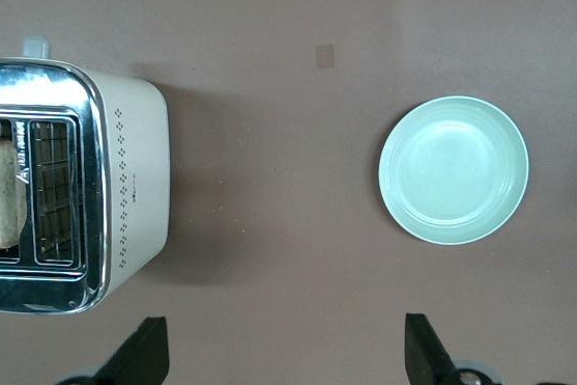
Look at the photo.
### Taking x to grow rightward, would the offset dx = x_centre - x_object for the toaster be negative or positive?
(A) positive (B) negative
A

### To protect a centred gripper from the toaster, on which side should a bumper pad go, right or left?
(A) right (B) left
B

